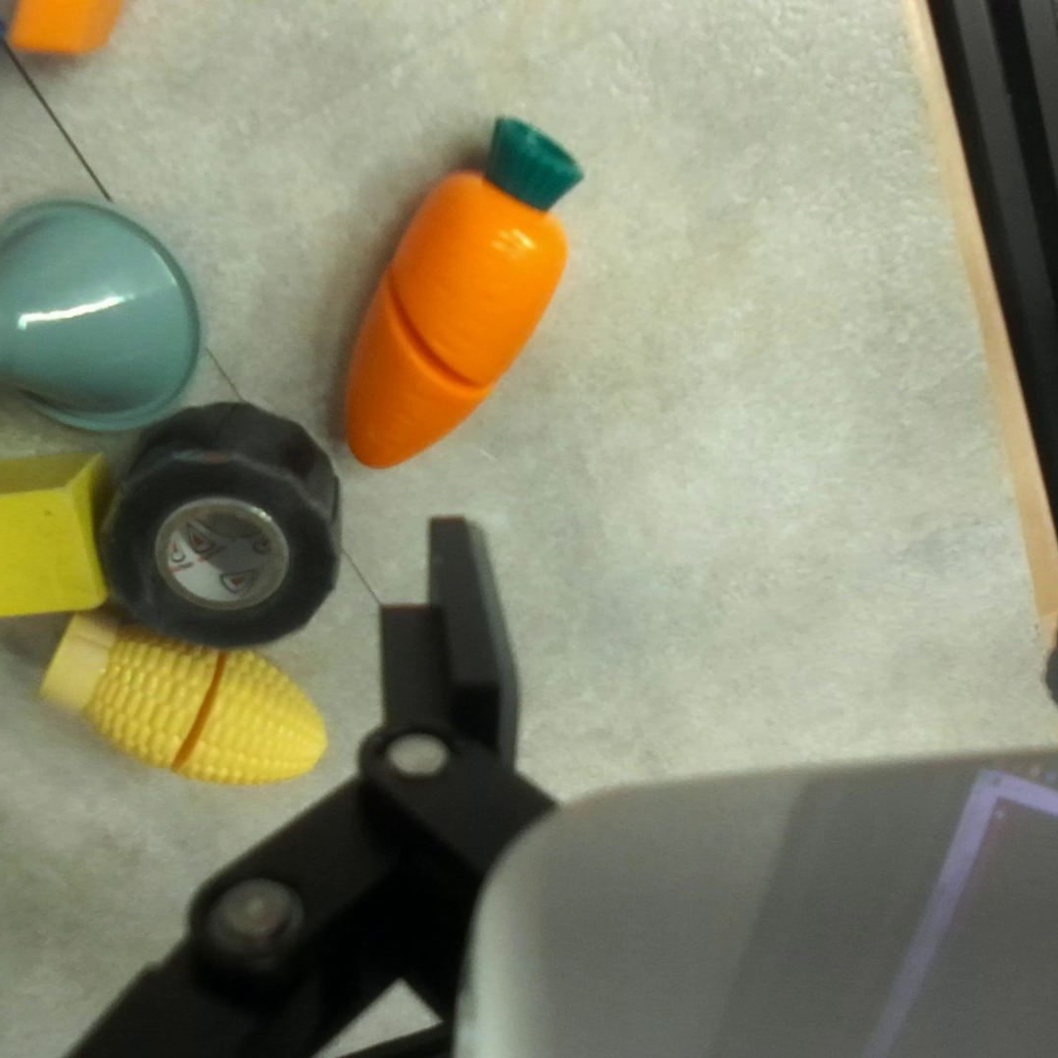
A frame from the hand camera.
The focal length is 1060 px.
1. Is it wrong to say the carrot isn't to the left of the teal funnel?
No
2. Suppose the picture is spun 180°: on which side of the carrot does the teal funnel land, right or left?
Right
